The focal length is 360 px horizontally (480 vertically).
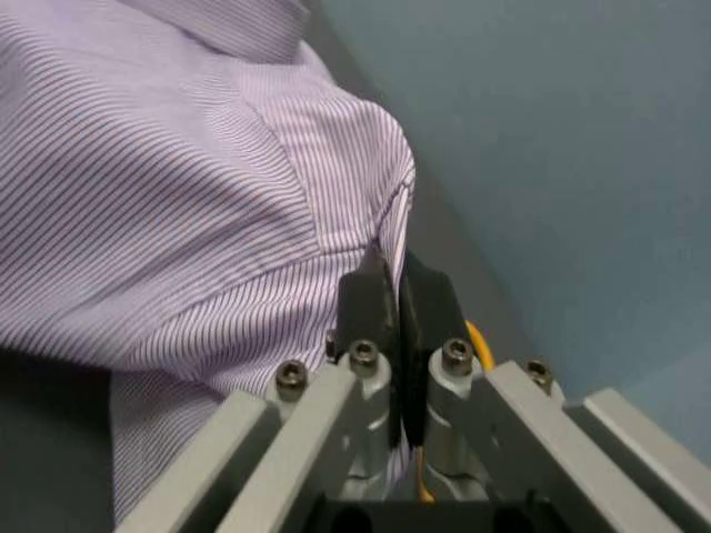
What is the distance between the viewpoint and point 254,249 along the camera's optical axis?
157mm

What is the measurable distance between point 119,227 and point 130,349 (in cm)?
3.9

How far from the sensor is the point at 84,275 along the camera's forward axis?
15.0cm

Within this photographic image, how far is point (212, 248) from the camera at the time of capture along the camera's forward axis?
156 millimetres

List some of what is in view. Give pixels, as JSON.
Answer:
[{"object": "shirt", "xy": [166, 168]}, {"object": "hanger", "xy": [478, 339]}]

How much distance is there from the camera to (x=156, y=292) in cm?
15.4

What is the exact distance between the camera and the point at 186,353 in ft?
0.485

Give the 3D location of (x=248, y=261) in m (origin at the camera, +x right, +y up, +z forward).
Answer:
(-0.045, 0.002, 0.157)

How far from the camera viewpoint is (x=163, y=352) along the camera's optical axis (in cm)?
14.8

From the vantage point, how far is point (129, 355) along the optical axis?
0.490ft

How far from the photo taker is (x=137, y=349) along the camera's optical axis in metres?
0.149

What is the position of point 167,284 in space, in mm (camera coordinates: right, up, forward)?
(-80, -5, 155)
